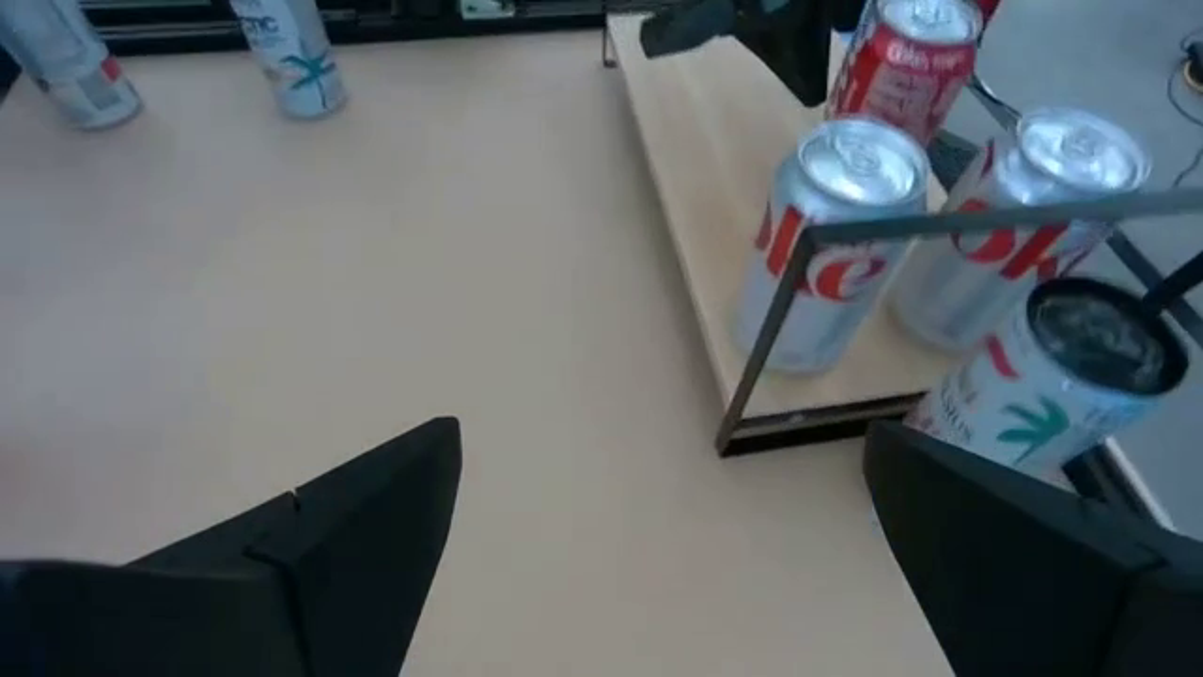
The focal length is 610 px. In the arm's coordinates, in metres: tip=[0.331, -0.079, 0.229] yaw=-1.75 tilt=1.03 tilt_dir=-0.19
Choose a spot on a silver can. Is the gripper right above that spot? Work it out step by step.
Silver can: at (1079, 363)
Where the gripper would land: (617, 670)
Gap right in the image ≈ 0.157 m
Gap up in the image ≈ 0.074 m
Image right, in the arm's axes = (cos(yaw), sin(yaw)) = (cos(-1.75), sin(-1.75)) = (-0.178, -0.984)
Image up, in the arm's axes = (-sin(yaw), cos(yaw)) = (0.984, -0.178)
Move = gap right × image right + gap up × image up = 0.157 × (-0.178, -0.984) + 0.074 × (0.984, -0.178) = (0.045, -0.168) m
New position = tip + move = (0.331, -0.079) + (0.045, -0.168) = (0.376, -0.247) m
Length of the move = √(0.045² + (-0.168)²) = 0.174 m
Lined up (within 0.02 m)? 0.174 ≥ 0.02, so no
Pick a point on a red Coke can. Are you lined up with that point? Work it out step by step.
Red Coke can: at (912, 53)
Where the gripper would land: (617, 670)
Gap right in the image ≈ 0.146 m
Gap up in the image ≈ 0.258 m
Image right, in the arm's axes = (cos(yaw), sin(yaw)) = (cos(-1.75), sin(-1.75)) = (-0.178, -0.984)
Image up, in the arm's axes = (-sin(yaw), cos(yaw)) = (0.984, -0.178)
Move = gap right × image right + gap up × image up = 0.146 × (-0.178, -0.984) + 0.258 × (0.984, -0.178) = (0.228, -0.190) m
New position = tip + move = (0.331, -0.079) + (0.228, -0.190) = (0.559, -0.269) m
Length of the move = √(0.228² + (-0.190)²) = 0.297 m
Lined up (within 0.02 m)? 0.297 ≥ 0.02, so no
